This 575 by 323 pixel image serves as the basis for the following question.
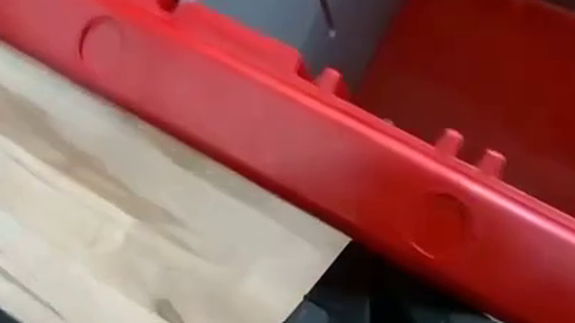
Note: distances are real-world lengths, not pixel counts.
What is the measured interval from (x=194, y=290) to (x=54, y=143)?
13.7cm

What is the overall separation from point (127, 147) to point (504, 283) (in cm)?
28.0

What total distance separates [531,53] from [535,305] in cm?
23.3

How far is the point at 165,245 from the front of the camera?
294 mm

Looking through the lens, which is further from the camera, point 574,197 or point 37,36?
point 574,197

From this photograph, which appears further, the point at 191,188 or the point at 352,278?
the point at 191,188

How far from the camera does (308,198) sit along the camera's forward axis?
2.87 inches

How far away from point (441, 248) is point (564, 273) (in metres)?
0.018

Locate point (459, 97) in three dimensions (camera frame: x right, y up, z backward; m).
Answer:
(0.100, 0.037, -0.262)

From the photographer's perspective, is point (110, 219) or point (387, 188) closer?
point (387, 188)

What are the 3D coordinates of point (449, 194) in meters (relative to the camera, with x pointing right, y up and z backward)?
(0.024, -0.005, -0.067)

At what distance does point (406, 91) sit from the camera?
270 mm

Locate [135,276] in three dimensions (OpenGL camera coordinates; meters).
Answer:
(-0.094, -0.072, -0.295)

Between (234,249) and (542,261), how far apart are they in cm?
23.6

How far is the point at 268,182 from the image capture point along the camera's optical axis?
75 mm

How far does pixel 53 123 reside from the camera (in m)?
0.322

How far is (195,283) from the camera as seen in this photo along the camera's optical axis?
0.941 feet

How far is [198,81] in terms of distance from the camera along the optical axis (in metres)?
0.077

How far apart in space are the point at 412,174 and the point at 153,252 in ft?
0.835

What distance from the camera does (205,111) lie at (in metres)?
0.077

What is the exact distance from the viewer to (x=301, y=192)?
73 mm
